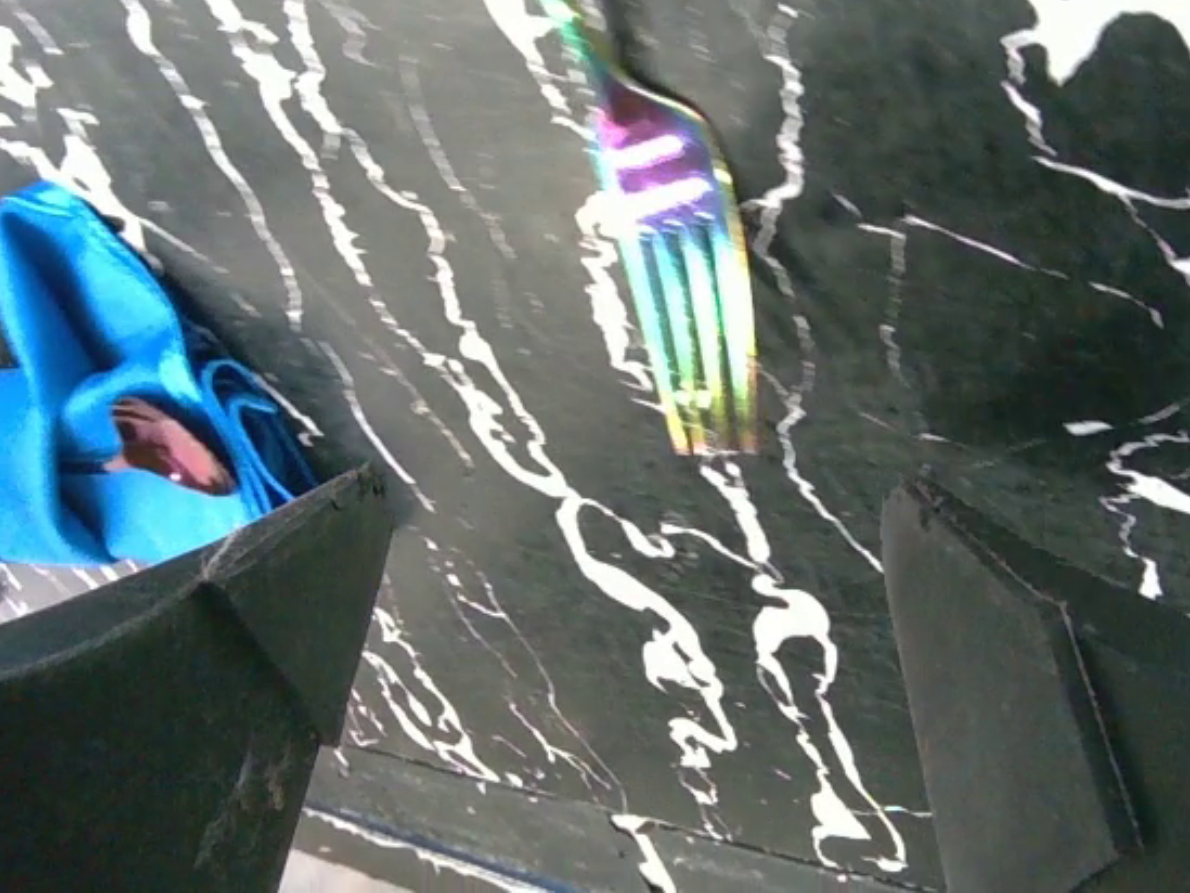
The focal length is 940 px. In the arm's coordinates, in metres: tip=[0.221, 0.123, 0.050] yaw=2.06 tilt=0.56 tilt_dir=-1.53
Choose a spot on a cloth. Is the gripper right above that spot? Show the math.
Cloth: at (53, 490)
Where the gripper would land: (724, 380)
Offset right in the picture ≈ -0.229 m
Offset up in the picture ≈ -0.109 m
Picture right, in the arm's axes = (cos(yaw), sin(yaw)) = (cos(2.06), sin(2.06)) = (-0.470, 0.883)
Picture up, in the arm's axes = (-sin(yaw), cos(yaw)) = (-0.883, -0.470)
Move = offset right * picture right + offset up * picture up = -0.229 * (-0.470, 0.883) + (-0.109) * (-0.883, -0.470) = (0.204, -0.151) m
New position = tip + move = (0.221, 0.123) + (0.204, -0.151) = (0.425, -0.028) m
Length of the move = sqrt(0.204^2 + (-0.151)^2) = 0.254 m
Lined up (within 0.02 m)? 0.254 >= 0.02, so no
